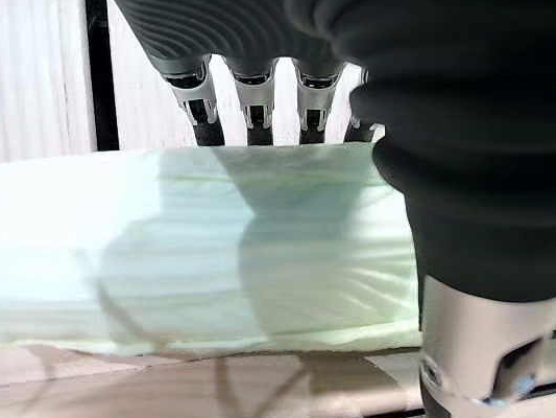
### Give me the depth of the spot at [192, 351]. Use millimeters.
95 mm, roughly.

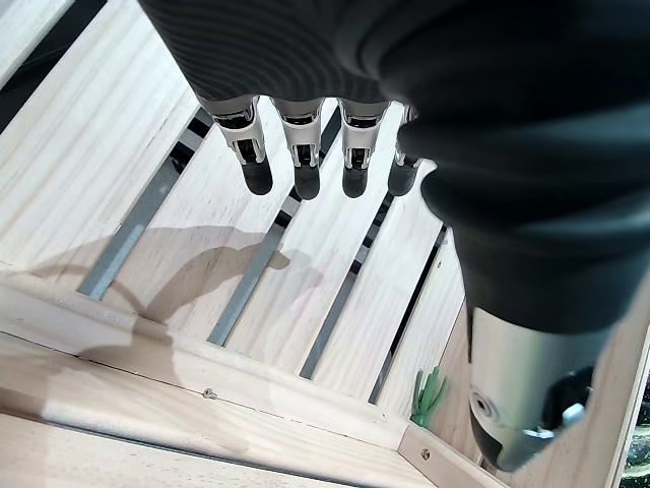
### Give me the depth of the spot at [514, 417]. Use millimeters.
62 mm, roughly.

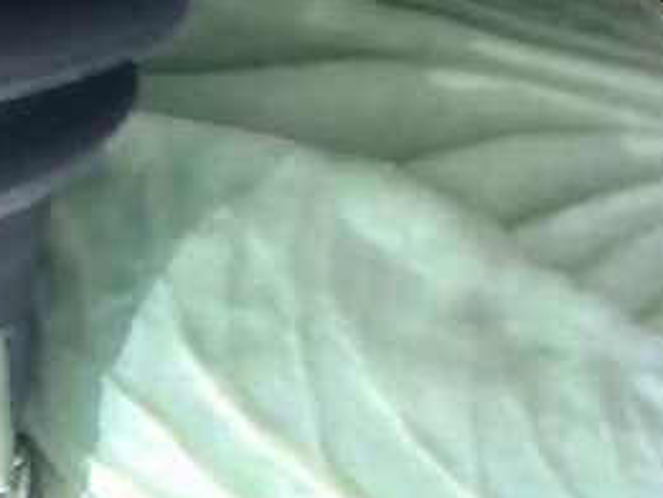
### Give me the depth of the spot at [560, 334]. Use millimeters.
81 mm, roughly.

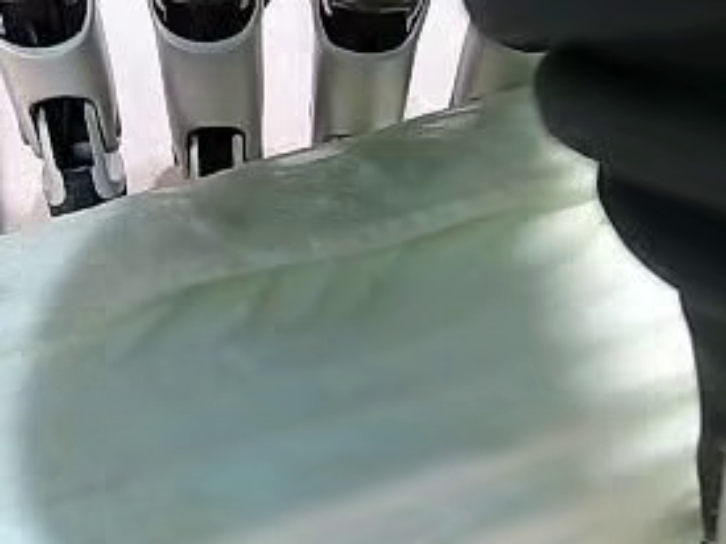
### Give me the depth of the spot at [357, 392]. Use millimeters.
93 mm, roughly.

